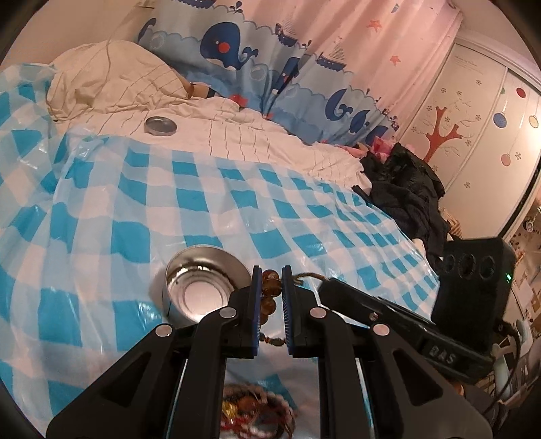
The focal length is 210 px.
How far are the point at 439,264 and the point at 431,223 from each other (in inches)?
7.76

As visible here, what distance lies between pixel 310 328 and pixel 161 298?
190mm

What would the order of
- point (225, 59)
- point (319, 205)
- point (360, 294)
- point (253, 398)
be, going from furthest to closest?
point (225, 59)
point (319, 205)
point (253, 398)
point (360, 294)

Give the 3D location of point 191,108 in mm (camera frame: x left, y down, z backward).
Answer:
(278, -403, -640)

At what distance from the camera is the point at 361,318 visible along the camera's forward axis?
110mm

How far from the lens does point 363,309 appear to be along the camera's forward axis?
109mm

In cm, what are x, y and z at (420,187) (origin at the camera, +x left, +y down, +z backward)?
(-75.9, -16.5, -83.8)

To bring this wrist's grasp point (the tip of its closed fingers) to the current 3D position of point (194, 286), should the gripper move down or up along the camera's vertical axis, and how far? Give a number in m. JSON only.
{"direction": "down", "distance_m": 0.045}

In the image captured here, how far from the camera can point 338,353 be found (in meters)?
0.056

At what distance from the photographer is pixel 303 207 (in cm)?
52.1

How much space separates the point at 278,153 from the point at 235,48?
22.03 inches

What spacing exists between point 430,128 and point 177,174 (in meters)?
1.900

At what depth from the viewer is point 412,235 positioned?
73.1 centimetres

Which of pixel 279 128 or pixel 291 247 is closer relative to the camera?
pixel 291 247

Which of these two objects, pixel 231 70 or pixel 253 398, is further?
pixel 231 70

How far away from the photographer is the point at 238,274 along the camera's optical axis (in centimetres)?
24.1

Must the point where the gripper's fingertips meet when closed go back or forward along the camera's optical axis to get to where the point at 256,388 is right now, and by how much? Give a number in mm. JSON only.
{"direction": "forward", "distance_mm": 31}

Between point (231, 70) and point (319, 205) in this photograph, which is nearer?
point (319, 205)

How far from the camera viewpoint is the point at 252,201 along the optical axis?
0.410m

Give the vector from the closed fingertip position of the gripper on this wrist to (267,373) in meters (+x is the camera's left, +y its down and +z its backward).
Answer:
(0.001, 0.135, -0.054)

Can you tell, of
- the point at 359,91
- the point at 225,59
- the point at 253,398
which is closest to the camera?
the point at 253,398

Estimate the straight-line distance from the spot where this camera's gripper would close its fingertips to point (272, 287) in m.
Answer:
0.016

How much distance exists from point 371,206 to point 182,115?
82.5cm

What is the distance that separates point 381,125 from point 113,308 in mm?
1653

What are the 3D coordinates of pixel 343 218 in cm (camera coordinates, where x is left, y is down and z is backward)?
(-21.5, -0.4, -57.8)

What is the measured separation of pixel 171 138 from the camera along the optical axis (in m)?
0.483

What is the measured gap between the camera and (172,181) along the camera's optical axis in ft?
1.165
